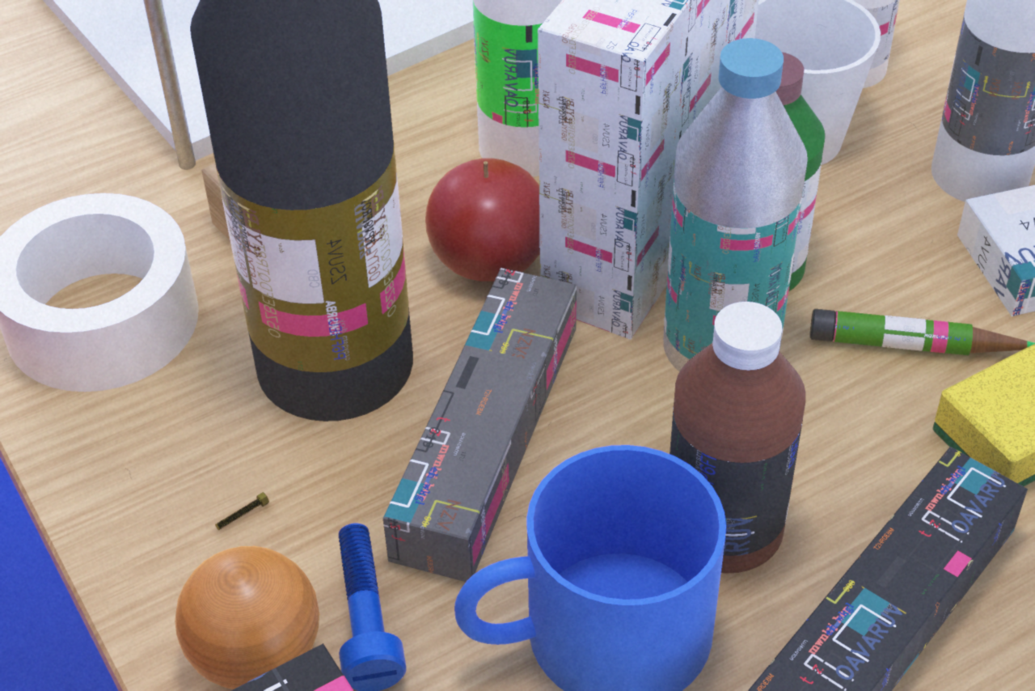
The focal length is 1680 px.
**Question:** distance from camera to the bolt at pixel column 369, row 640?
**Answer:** ~0.780 m.

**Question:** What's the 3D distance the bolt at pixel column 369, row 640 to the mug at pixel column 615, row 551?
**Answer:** ~0.137 m.

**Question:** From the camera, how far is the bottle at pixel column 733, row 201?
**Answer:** ~0.824 m.

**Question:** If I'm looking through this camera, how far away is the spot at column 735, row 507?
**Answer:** ~0.799 m.

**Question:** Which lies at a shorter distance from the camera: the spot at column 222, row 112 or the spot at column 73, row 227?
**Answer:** The spot at column 222, row 112.

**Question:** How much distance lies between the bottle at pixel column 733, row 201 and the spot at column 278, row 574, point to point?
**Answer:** ~0.283 m.

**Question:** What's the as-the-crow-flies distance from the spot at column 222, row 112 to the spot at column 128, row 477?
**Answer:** ~0.224 m.

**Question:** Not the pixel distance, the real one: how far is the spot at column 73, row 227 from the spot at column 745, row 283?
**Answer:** ~0.385 m.

